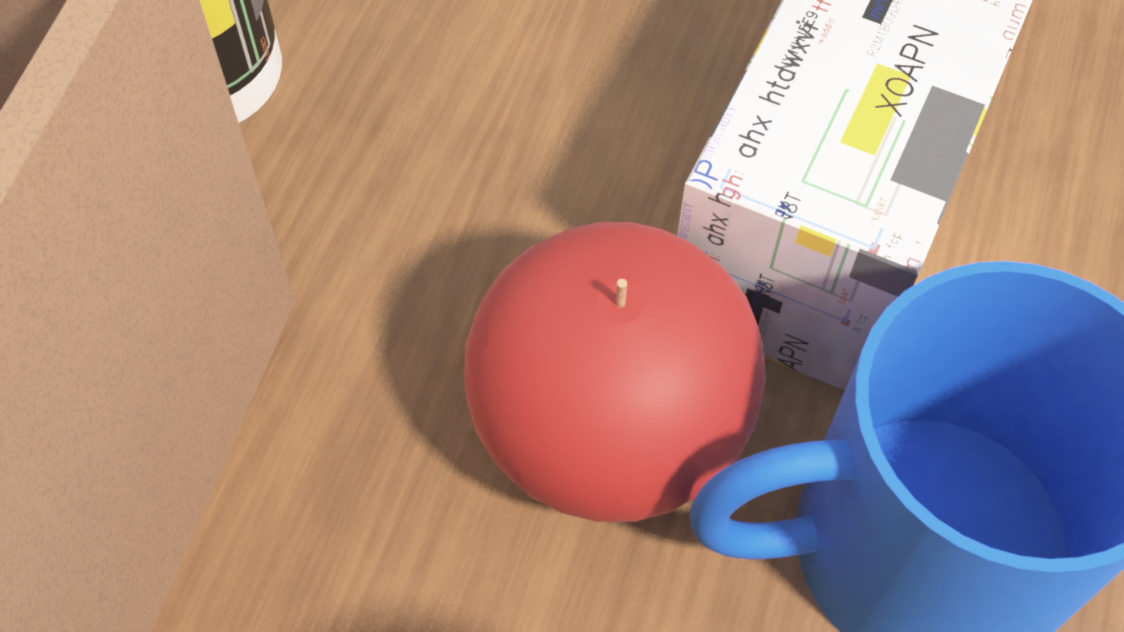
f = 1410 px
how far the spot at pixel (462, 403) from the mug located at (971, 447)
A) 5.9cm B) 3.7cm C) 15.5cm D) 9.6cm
C)
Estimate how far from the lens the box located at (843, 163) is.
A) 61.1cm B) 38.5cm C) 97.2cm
B)
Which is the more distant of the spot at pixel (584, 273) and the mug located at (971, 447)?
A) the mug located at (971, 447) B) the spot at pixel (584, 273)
A)
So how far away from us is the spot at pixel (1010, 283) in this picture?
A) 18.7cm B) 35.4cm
B)
